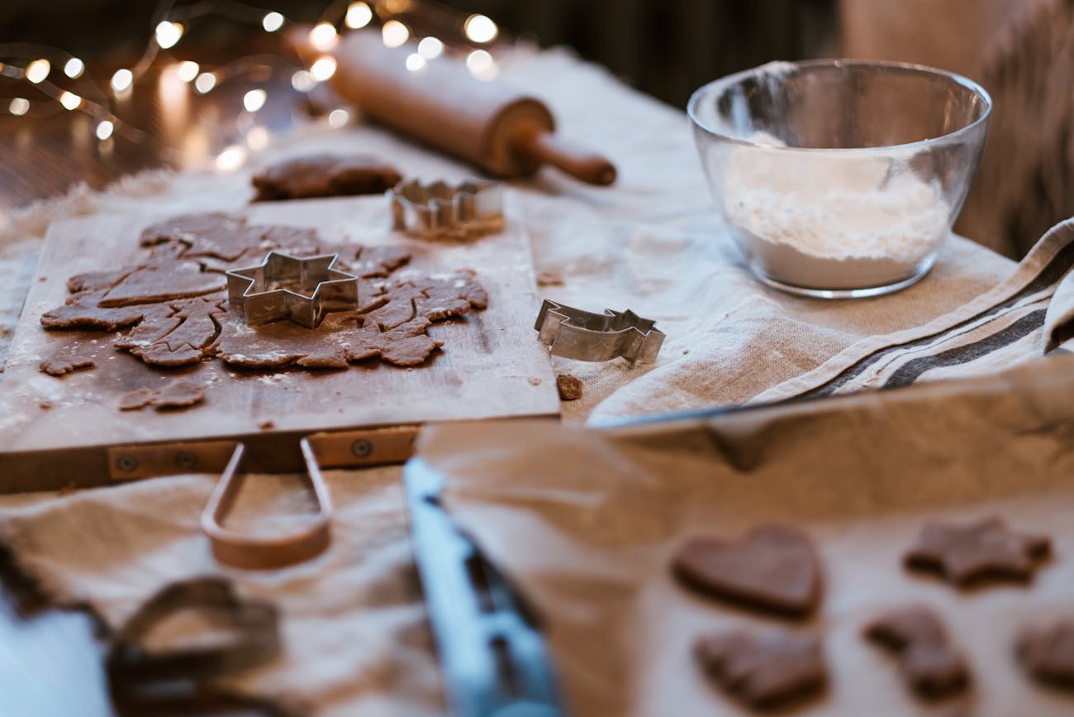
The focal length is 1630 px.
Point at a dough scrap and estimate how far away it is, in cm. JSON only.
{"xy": [208, 329], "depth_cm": 92.4}
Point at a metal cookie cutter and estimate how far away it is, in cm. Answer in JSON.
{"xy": [192, 659], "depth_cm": 72.3}
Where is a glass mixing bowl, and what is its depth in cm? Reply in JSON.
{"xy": [840, 168], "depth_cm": 93.9}
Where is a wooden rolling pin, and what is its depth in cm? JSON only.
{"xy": [457, 111], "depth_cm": 123.4}
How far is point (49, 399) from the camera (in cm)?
86.2
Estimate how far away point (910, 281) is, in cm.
99.1
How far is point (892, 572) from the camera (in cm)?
73.1
